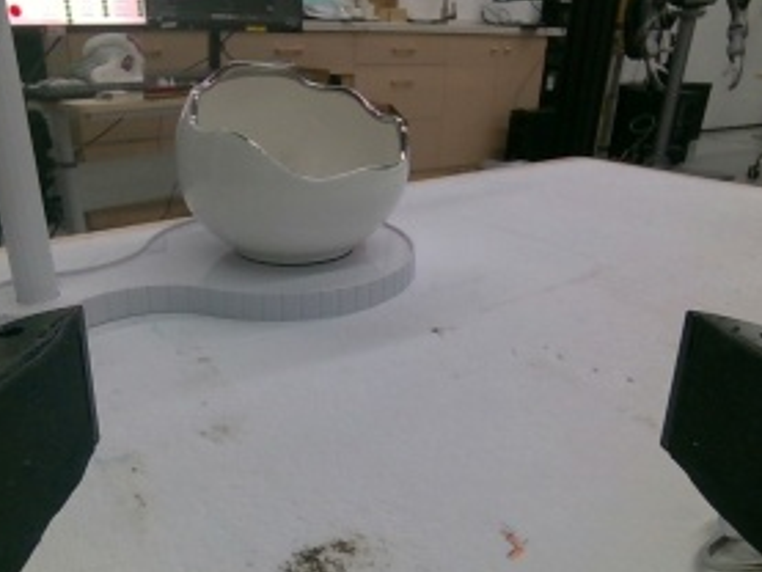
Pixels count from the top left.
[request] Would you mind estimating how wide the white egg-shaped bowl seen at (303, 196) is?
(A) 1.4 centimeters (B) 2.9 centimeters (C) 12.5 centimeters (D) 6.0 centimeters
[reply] C
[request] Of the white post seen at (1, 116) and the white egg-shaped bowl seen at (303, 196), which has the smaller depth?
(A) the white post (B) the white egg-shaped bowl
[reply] A
